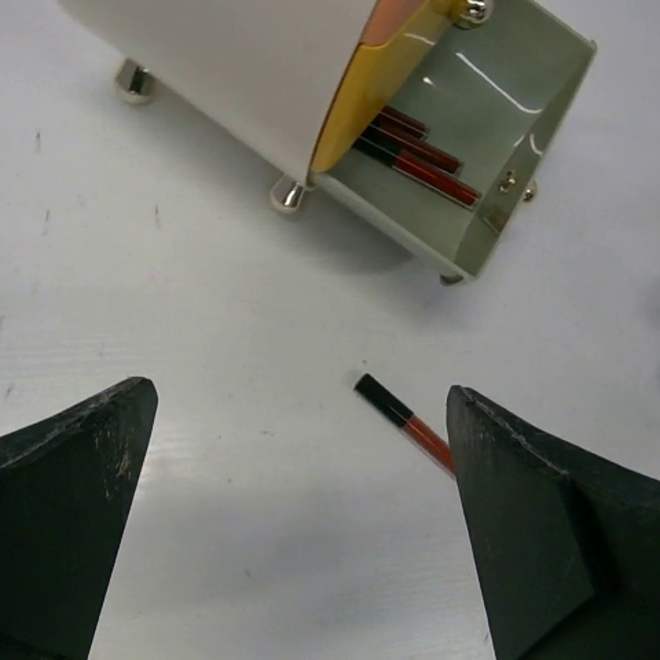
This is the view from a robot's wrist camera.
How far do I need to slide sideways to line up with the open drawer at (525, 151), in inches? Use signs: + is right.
5.5

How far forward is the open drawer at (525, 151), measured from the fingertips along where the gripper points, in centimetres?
23.8

